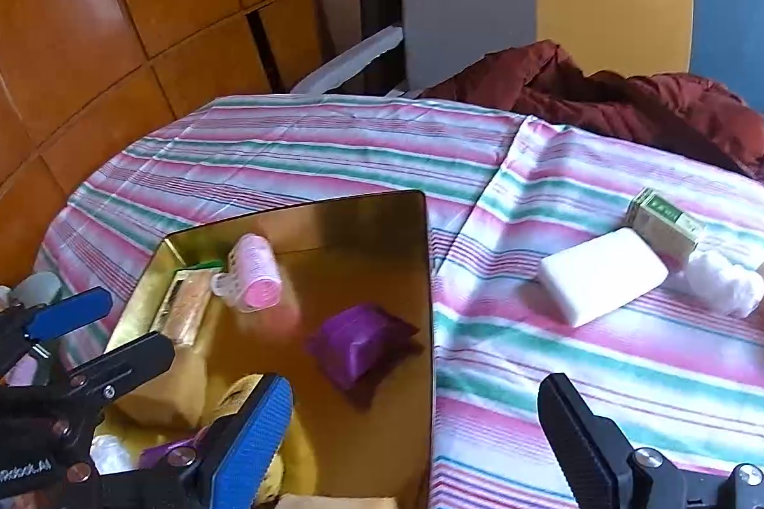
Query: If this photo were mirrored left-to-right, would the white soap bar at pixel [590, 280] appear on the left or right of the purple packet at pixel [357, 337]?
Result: left
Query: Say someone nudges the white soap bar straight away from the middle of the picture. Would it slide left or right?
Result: right
